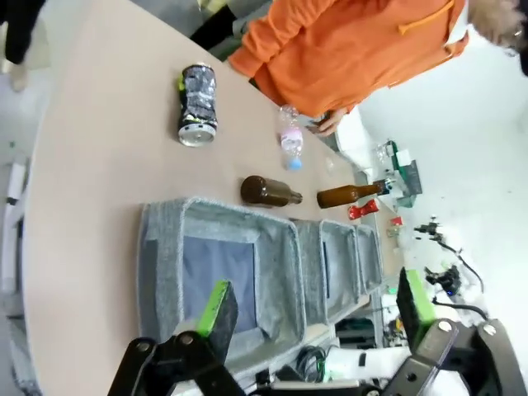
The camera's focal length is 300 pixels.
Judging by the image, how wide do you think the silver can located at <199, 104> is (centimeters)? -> 5.5 centimeters
